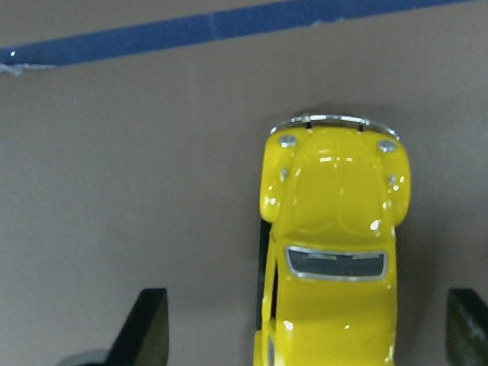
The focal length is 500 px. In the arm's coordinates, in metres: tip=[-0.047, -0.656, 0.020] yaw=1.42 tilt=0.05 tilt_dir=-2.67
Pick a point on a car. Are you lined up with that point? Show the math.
Car: pixel (336, 170)
Where the gripper would land: (304, 304)
Gap right in the picture ≈ 0.010 m
Gap up in the picture ≈ 0.043 m
Picture right, in the arm's axes = (cos(yaw), sin(yaw)) = (cos(1.42), sin(1.42)) = (0.150, 0.989)
Picture up, in the arm's axes = (-sin(yaw), cos(yaw)) = (-0.989, 0.150)
Move = gap right × picture right + gap up × picture up = 0.010 × (0.150, 0.989) + 0.043 × (-0.989, 0.150) = (-0.041, 0.016) m
New position = tip + move = (-0.047, -0.656) + (-0.041, 0.016) = (-0.088, -0.640) m
Distance to move = √((-0.041)² + 0.016²) = 0.044 m
Lined up (within 0.02 m)? 0.044 ≥ 0.02, so no
